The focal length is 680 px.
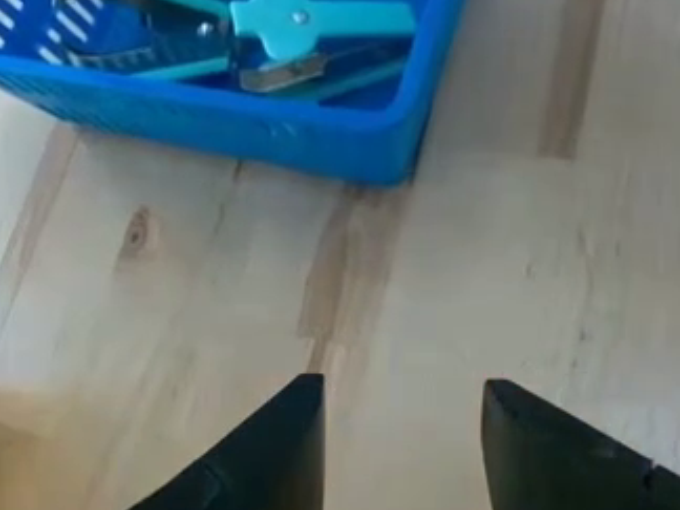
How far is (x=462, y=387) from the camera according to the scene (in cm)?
18.0

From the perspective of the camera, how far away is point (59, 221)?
0.763 ft

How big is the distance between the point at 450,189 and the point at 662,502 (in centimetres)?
14.3

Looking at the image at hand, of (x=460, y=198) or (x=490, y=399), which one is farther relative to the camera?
(x=460, y=198)

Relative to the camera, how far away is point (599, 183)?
0.190 meters

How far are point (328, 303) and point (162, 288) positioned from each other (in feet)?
0.179

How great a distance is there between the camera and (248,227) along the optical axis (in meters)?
0.213

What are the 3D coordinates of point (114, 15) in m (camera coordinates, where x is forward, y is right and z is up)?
(0.239, -0.078, 0.083)

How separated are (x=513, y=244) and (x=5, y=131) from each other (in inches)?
7.40

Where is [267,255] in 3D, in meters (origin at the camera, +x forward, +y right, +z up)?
(0.208, -0.022, 0.000)

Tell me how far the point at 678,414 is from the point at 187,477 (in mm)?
138

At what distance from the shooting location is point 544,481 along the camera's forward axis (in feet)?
0.257

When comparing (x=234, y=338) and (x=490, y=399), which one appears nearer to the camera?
(x=490, y=399)

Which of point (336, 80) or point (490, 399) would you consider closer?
point (490, 399)

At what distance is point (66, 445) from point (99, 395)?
0.70 inches

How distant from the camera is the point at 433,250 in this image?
19.6cm

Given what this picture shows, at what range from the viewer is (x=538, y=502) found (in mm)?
81

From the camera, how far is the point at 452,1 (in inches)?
6.60

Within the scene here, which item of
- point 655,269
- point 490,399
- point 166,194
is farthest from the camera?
point 166,194

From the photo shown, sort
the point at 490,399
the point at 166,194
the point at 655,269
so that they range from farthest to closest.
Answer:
the point at 166,194, the point at 655,269, the point at 490,399

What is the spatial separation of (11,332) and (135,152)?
0.238ft

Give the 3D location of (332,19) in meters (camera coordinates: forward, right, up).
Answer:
(0.188, -0.002, 0.064)

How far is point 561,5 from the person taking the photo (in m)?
0.213
